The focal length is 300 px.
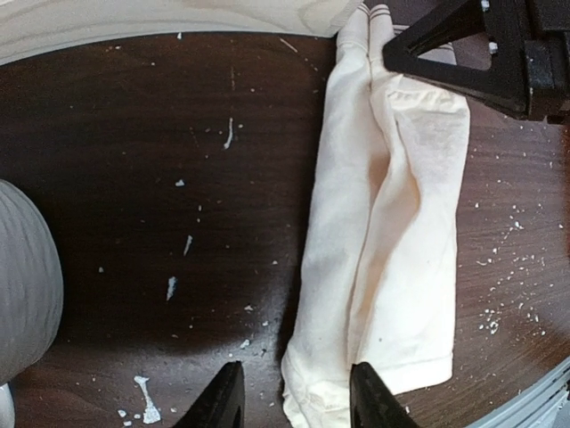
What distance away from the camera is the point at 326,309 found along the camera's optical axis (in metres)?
0.136

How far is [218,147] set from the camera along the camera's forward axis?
0.139 m

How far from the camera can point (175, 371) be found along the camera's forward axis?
13.3 cm

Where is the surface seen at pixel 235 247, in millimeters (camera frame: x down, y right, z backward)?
(12, -28, -142)

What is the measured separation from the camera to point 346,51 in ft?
0.474

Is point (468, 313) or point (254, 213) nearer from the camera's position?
point (254, 213)

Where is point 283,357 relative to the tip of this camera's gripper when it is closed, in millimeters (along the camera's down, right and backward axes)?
(16, -6, -50)

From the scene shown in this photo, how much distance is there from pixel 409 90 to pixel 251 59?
86 mm

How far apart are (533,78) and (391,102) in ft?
0.262

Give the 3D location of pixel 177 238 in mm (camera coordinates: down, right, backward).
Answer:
(7, -55, -134)

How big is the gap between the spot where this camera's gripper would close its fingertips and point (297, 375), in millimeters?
49

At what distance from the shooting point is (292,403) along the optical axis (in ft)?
0.473

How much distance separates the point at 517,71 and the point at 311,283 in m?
0.131

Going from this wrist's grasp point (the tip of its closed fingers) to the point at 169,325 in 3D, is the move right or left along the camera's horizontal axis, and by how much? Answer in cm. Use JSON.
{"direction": "left", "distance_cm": 6.2}

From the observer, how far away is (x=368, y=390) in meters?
0.074

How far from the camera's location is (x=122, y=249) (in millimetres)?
126

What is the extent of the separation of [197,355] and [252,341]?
0.030 m

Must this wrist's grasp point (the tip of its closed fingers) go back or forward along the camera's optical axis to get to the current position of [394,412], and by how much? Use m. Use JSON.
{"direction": "back", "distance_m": 0.031}

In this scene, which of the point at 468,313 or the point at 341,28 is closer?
the point at 341,28

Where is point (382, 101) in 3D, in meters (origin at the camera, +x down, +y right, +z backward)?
(-0.062, 0.045, -0.140)

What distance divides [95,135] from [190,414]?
13.0 cm

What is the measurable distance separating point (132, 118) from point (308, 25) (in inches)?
4.13

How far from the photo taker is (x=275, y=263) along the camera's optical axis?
0.148 metres

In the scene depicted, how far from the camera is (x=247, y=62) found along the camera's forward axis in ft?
0.467
